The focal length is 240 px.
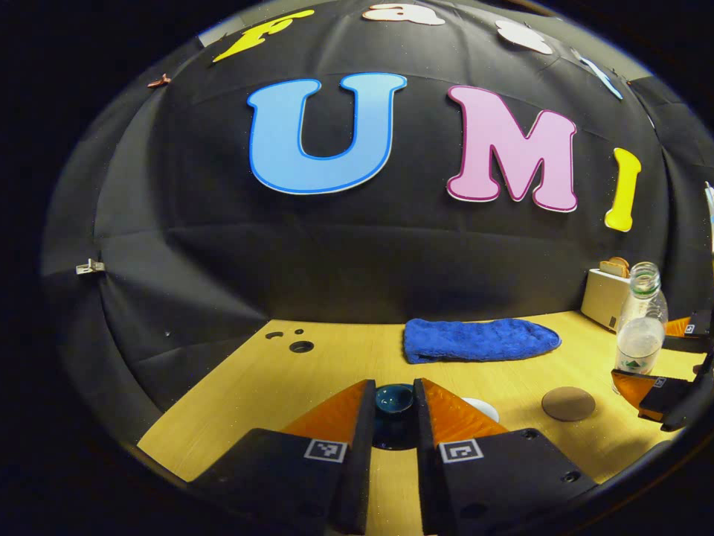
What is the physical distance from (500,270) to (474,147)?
0.320 metres

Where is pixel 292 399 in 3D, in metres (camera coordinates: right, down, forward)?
(-0.110, 0.229, 0.317)

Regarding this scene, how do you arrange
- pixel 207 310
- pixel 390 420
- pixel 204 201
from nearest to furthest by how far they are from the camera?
pixel 390 420
pixel 204 201
pixel 207 310

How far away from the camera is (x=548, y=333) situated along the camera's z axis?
0.373 meters

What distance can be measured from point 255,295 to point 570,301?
35.54 inches

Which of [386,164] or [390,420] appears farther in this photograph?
[386,164]

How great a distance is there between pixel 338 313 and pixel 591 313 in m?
0.741

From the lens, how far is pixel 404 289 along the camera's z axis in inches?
21.06

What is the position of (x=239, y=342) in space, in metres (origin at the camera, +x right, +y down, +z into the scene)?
(-0.358, 0.242, 0.628)

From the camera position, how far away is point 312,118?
382mm

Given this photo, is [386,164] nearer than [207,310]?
Yes

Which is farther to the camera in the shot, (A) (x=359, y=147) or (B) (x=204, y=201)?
(B) (x=204, y=201)

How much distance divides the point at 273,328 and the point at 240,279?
0.170 m

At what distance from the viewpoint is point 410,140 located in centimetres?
39.6

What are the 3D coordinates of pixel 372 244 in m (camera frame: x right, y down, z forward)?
(0.030, -0.054, 0.487)

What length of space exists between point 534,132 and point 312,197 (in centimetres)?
51.6

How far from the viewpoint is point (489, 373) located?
13.69 inches

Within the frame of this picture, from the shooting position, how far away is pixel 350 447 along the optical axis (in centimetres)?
6.7

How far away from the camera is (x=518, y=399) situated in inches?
9.96

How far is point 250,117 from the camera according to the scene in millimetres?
375

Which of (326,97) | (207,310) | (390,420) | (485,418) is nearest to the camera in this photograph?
(485,418)

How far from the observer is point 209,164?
16.21 inches

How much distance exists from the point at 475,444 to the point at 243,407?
14.02 inches
